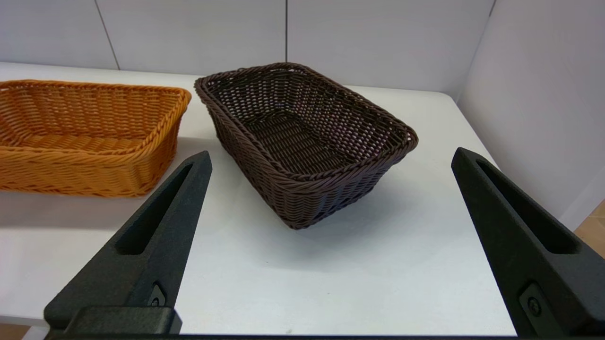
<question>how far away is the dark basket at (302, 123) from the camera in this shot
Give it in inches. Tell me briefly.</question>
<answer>I'd say 20.8 inches.</answer>
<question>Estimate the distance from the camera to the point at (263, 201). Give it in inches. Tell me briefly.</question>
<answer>15.6 inches.</answer>
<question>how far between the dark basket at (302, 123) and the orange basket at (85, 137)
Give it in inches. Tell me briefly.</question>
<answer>About 13.9 inches apart.</answer>
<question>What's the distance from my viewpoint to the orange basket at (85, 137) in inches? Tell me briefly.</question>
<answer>About 19.1 inches.</answer>
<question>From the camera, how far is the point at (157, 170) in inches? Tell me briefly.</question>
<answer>Approximately 15.4 inches.</answer>
